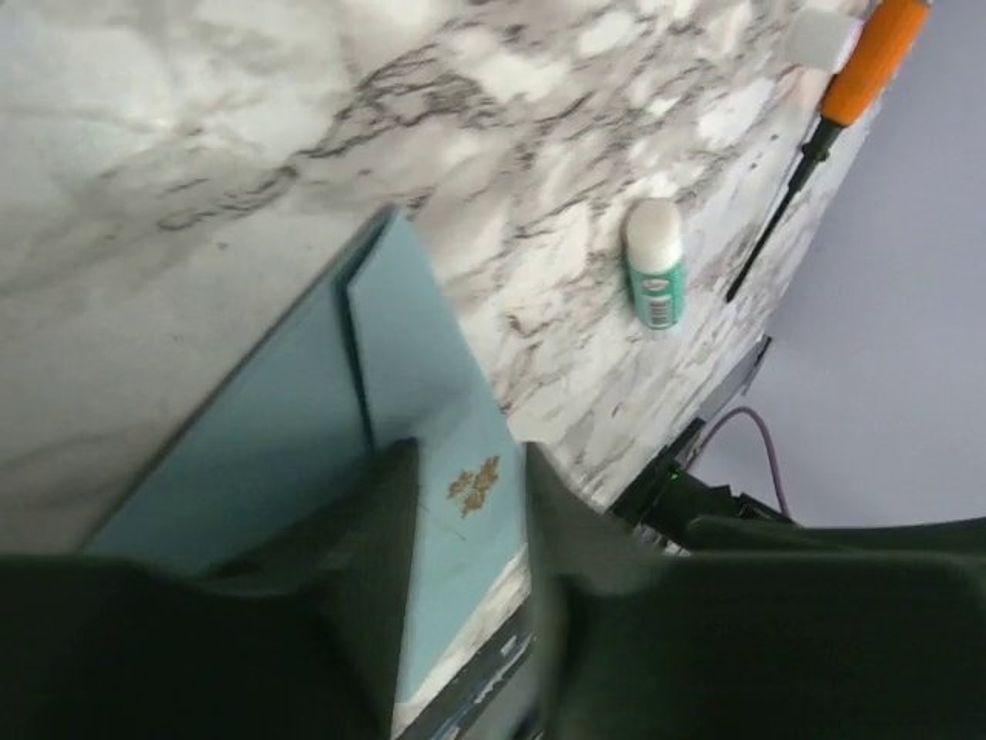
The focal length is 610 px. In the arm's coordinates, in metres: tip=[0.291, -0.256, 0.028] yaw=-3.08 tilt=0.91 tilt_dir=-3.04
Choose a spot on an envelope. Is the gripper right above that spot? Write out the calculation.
Envelope: pixel (367, 366)
Going straight down, the gripper lands at: (425, 423)
Offset right in the image ≈ -0.013 m
Offset up in the image ≈ 0.033 m
Image right, in the arm's axes = (cos(yaw), sin(yaw)) = (cos(-3.08), sin(-3.08)) = (-0.998, -0.062)
Image up, in the arm's axes = (-sin(yaw), cos(yaw)) = (0.062, -0.998)
Move = offset right × image right + offset up × image up = -0.013 × (-0.998, -0.062) + 0.033 × (0.062, -0.998) = (0.015, -0.032) m
Target = tip + move = (0.291, -0.256) + (0.015, -0.032) = (0.306, -0.288) m
Length of the move = √(0.015² + (-0.032)²) = 0.035 m
Lined up (within 0.02 m)? 0.035 ≥ 0.02, so no
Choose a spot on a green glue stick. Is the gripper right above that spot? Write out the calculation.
Green glue stick: pixel (652, 227)
Going straight down, the gripper lands at: (425, 423)
Offset right in the image ≈ 0.096 m
Offset up in the image ≈ 0.012 m
Image right, in the arm's axes = (cos(yaw), sin(yaw)) = (cos(-3.08), sin(-3.08)) = (-0.998, -0.062)
Image up, in the arm's axes = (-sin(yaw), cos(yaw)) = (0.062, -0.998)
Move = offset right × image right + offset up × image up = 0.096 × (-0.998, -0.062) + 0.012 × (0.062, -0.998) = (-0.095, -0.018) m
Target = tip + move = (0.291, -0.256) + (-0.095, -0.018) = (0.196, -0.274) m
Length of the move = √((-0.095)² + (-0.018)²) = 0.097 m
Lined up (within 0.02 m)? 0.097 ≥ 0.02, so no
